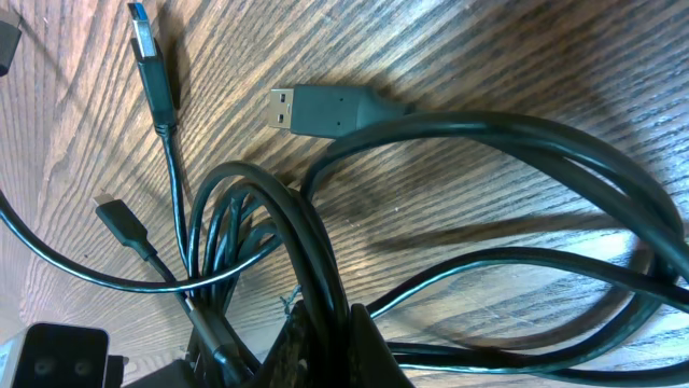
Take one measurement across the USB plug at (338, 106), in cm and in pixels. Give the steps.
Actual size ≈ 1.5 cm
Edges: (338, 137), (339, 87)
Apparent size = √((339 - 338)² + (137 - 87)²) = 50 px
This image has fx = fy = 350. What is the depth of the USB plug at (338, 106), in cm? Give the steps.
Depth = focal length · actual size / apparent size = 350 · 1.5 / 50 = 10.5 cm
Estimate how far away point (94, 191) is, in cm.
21.6
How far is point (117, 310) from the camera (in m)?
0.324
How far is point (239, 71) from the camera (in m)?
0.115
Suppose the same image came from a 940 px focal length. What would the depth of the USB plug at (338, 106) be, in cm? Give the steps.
Depth = focal length · actual size / apparent size = 940 · 1.5 / 50 = 28.2 cm
